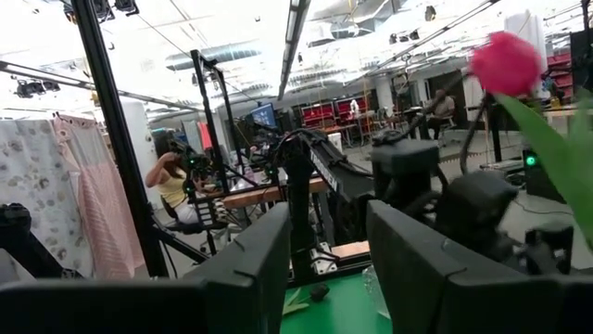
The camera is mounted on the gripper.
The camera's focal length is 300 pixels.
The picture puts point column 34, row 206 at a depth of 2.35 m.
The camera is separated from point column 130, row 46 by 4.22 m.
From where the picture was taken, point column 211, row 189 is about 2.38 m away.
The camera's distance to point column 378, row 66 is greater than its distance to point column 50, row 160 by 2.75 m.
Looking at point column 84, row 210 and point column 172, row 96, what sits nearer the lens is point column 84, row 210.
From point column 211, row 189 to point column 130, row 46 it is 3.11 m.
